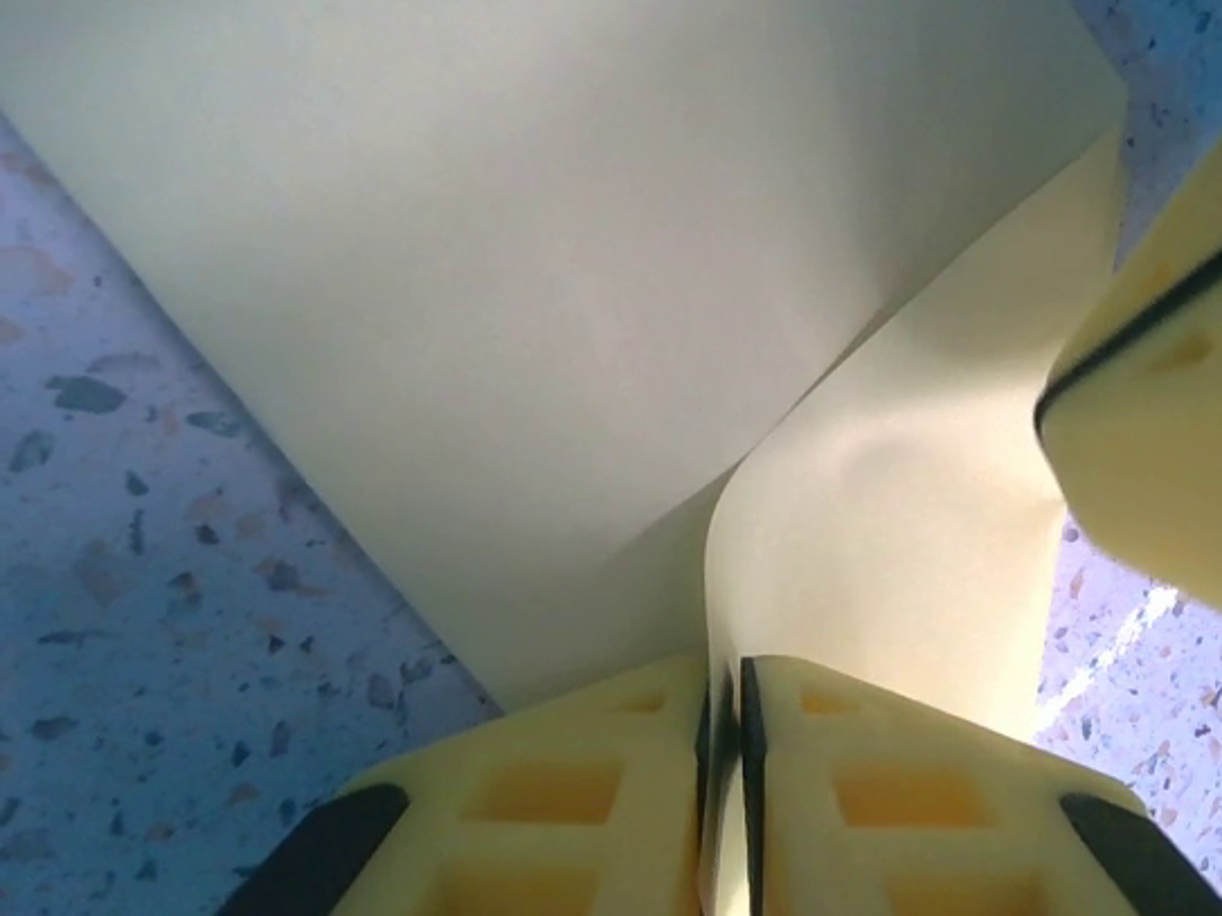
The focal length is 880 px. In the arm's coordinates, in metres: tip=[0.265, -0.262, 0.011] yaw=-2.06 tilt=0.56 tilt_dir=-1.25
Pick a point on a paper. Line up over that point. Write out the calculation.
Paper: pixel (523, 156)
Where the gripper would land: (731, 696)
Error right in the picture ≈ -0.021 m
Error up in the picture ≈ 0.056 m
Picture right, in the arm's axes = (cos(yaw), sin(yaw)) = (cos(-2.06), sin(-2.06)) = (-0.470, -0.883)
Picture up, in the arm's axes = (-sin(yaw), cos(yaw)) = (0.883, -0.470)
Move = error right × picture right + error up × picture up = -0.021 × (-0.470, -0.883) + 0.056 × (0.883, -0.470) = (0.059, -0.008) m
New position = tip + move = (0.265, -0.262) + (0.059, -0.008) = (0.324, -0.270) m
Distance to move = √(0.059² + (-0.008)²) = 0.060 m
Lined up before moving (within 0.02 m)? 0.060 ≥ 0.02, so no
